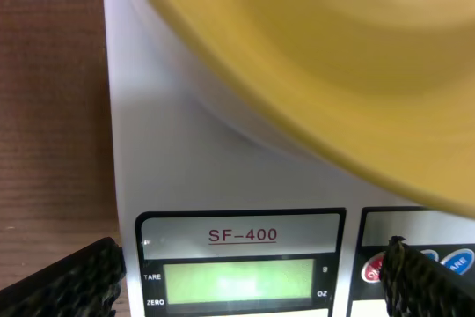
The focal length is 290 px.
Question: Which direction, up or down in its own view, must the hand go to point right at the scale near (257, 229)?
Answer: Up

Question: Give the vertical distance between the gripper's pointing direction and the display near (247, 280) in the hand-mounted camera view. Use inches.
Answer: Down: 0.4 inches

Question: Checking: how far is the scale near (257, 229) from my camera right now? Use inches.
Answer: 3.7 inches

